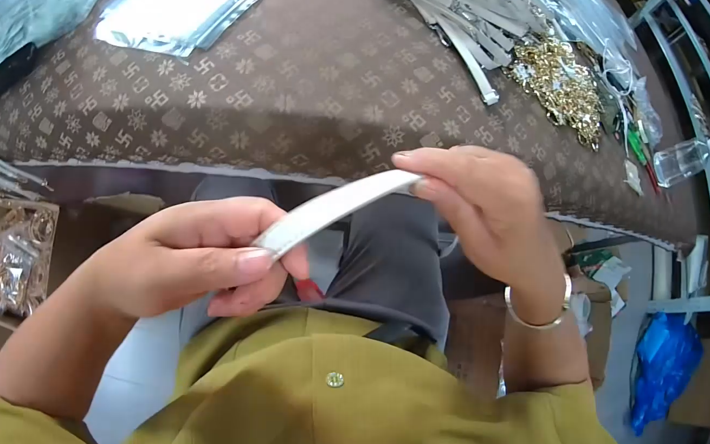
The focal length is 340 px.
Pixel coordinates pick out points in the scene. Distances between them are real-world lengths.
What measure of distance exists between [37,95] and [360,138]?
42.4 cm

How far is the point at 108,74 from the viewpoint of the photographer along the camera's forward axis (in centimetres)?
28.9

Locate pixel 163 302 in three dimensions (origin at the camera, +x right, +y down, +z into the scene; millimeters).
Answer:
(-89, 38, 135)

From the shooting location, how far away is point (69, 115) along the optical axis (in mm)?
269

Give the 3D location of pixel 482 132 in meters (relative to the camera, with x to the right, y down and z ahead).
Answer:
(0.158, -0.107, 0.377)

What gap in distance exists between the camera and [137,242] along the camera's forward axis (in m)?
0.132

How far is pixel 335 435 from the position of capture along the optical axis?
19.7cm

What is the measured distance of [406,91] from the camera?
0.362 m

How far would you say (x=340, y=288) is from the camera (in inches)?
19.61

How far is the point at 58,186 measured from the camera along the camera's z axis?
4.149 ft

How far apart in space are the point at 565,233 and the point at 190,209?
1057 millimetres

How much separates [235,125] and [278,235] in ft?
0.705

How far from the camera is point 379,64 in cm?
36.2

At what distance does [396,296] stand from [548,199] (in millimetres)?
264

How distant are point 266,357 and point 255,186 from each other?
27.0 cm

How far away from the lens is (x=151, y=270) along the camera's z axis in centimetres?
12.7

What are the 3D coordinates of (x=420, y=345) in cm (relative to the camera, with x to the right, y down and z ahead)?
(9.4, 16.5, 42.8)
